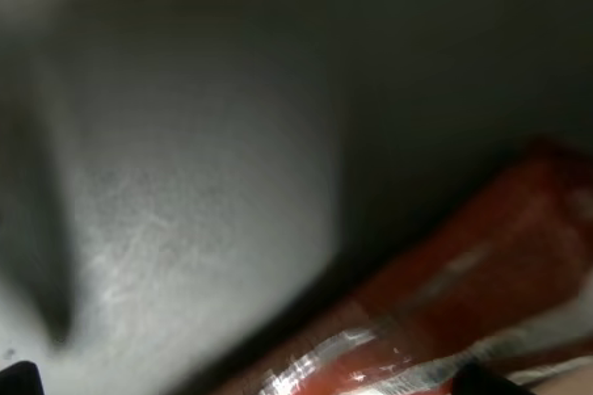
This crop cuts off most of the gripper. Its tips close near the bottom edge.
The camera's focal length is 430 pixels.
Question: How distant is the wrapper at column 524, row 290 from the gripper fingertips? (in centimetres) Use a full sentence.
Answer: The straight-line distance between the gripper tips and the wrapper at column 524, row 290 is 6.2 centimetres.

